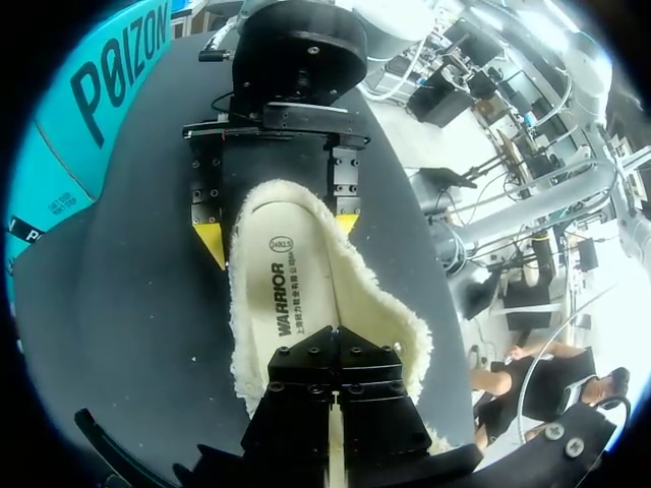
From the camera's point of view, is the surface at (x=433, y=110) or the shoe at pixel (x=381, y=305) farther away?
the surface at (x=433, y=110)
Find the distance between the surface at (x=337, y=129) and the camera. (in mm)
The depth is 135 millimeters.
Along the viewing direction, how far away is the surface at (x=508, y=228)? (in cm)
Roughly 66.3 centimeters.
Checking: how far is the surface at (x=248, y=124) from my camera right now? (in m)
Somewhere near 0.117 meters.
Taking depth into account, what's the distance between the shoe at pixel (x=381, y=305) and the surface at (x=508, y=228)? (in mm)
It comes to 902 millimeters.
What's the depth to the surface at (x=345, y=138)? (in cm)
Close to 14.1 centimeters.
